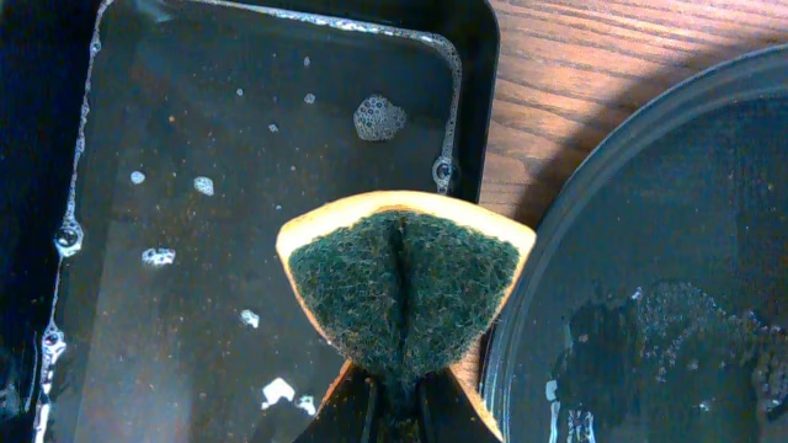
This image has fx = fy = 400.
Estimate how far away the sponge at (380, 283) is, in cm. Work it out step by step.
Real size ≈ 3.9 cm
Endpoints: (330, 342), (452, 199)
Apparent size = √((452 − 330)² + (342 − 199)²) = 188 px
Depth = focal length × real size / apparent size = 400 × 3.9 / 188 = 8.3 cm
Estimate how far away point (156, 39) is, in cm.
18.4
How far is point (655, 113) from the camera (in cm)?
18.5
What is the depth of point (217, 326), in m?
0.19
